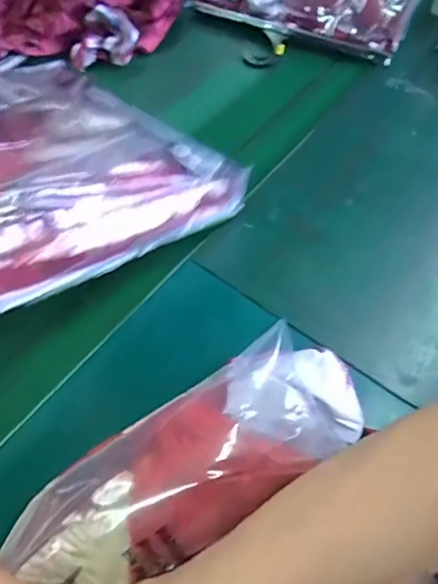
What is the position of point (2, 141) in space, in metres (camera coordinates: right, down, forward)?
(-0.167, -0.116, 0.402)

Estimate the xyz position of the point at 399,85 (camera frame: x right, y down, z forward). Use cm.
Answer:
(23.8, -27.4, 68.7)

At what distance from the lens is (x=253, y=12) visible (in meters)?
0.75

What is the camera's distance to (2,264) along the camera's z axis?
0.35 metres

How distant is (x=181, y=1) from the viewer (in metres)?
0.75

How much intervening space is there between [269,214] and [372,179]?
0.12 meters

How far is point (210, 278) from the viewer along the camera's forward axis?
0.51 meters

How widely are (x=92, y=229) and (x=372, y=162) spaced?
0.32 metres

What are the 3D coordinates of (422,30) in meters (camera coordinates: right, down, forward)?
(0.273, -0.351, 0.694)

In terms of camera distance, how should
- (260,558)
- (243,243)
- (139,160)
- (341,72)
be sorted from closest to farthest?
(260,558), (139,160), (243,243), (341,72)

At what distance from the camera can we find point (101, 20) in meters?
0.68

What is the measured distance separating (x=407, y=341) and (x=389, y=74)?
1.290ft

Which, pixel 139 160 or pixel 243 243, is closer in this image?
pixel 139 160

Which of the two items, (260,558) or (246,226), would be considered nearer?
(260,558)

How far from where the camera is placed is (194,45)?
0.74 m

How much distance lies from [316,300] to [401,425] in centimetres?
19.0

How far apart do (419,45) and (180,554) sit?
2.222 ft

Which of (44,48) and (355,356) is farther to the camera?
(44,48)

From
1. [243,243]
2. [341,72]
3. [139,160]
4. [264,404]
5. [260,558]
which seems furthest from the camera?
[341,72]

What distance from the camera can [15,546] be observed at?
1.154 feet

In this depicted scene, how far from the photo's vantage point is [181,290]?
0.50 m

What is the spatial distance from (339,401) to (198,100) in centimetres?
53.6

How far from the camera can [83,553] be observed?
1.116ft
